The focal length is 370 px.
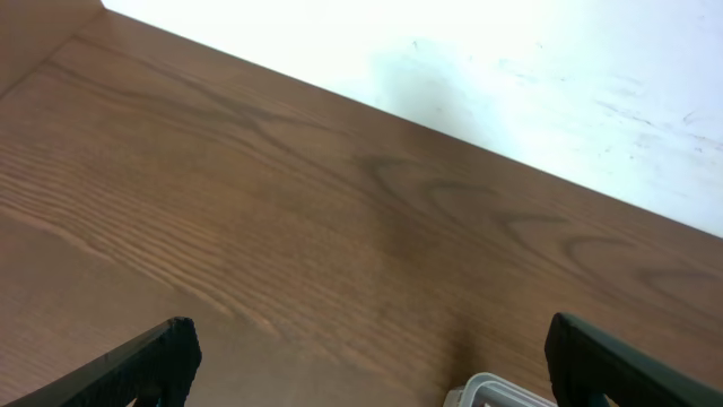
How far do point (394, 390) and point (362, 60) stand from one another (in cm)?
41.2

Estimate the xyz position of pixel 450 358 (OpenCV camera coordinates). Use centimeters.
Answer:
(9.8, 17.7, 41.8)

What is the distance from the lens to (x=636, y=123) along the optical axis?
41.7 cm

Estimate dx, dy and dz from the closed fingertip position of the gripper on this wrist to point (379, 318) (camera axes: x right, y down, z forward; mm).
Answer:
(19, 100, 335)

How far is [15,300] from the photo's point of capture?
16.05 inches

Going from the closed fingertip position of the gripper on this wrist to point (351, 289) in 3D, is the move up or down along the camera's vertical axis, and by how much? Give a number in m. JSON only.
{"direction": "down", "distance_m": 0.070}

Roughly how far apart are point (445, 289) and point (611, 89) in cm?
29.0

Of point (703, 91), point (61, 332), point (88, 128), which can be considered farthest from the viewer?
point (88, 128)

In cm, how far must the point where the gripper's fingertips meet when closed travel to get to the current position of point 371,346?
34.6

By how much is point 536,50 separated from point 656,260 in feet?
1.112

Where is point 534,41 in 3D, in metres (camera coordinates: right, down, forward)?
(0.179, -0.171, 0.382)

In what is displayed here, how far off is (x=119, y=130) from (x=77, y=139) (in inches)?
2.12

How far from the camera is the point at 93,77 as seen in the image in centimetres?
55.1

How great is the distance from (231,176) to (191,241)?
0.326 feet

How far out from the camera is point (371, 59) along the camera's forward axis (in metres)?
0.489

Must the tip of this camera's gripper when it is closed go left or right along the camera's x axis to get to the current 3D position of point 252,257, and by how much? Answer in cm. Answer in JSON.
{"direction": "left", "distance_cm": 13.6}

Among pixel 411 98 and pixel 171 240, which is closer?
pixel 171 240

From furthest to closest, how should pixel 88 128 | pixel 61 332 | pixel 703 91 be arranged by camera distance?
pixel 88 128 > pixel 61 332 > pixel 703 91

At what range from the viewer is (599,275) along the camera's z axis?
0.478m

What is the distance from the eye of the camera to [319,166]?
1.688 feet

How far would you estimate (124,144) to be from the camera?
50.5 centimetres

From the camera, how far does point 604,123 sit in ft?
1.423

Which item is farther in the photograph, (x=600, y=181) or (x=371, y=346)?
(x=600, y=181)

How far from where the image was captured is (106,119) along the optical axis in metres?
0.521

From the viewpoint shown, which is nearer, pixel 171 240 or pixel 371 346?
pixel 371 346

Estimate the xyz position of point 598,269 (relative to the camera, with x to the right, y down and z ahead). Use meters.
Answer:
(0.309, 0.087, 0.481)

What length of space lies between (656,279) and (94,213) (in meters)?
0.734
